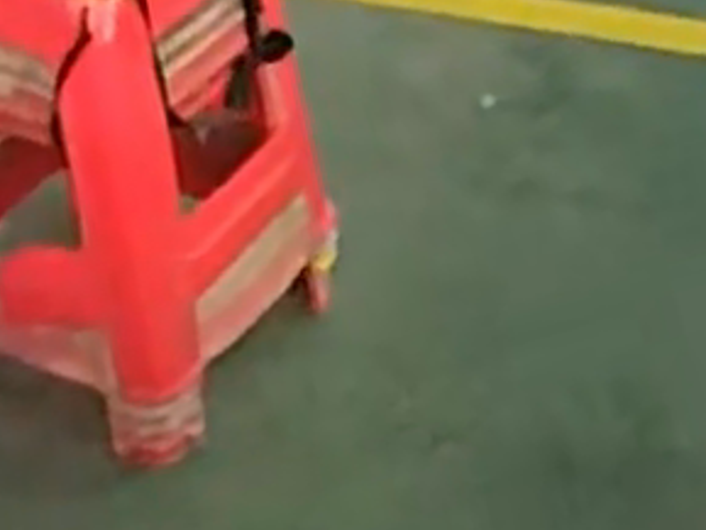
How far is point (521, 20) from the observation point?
2.60 m

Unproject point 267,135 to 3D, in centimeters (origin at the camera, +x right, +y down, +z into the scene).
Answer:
(-9.5, -14.5, 182.3)

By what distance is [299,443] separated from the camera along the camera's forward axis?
73.48 inches

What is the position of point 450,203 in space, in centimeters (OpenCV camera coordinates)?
(13.0, -8.1, 215.3)

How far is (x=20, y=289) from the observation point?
1.81 m

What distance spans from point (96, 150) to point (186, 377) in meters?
0.31

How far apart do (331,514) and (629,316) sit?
1.503 ft

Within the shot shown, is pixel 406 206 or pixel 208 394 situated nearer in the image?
pixel 208 394

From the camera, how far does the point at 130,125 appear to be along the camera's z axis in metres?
1.63

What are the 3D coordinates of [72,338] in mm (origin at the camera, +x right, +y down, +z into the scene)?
(-304, 79, 1824)

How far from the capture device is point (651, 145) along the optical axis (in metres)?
2.27

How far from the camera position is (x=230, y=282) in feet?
5.94

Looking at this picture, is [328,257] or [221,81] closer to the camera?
[221,81]

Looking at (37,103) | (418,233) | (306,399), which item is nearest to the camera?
(37,103)

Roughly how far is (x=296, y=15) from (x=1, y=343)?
922 mm

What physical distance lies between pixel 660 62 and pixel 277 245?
35.28 inches

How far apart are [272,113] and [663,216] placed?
604mm

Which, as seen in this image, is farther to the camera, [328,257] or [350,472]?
[328,257]

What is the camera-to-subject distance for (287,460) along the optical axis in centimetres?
184.9

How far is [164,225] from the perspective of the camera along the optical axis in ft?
5.66

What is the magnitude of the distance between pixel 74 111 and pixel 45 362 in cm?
36.1

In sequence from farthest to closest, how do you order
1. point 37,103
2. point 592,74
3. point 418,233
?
point 592,74 → point 418,233 → point 37,103

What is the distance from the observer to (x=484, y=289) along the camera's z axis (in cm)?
204.4
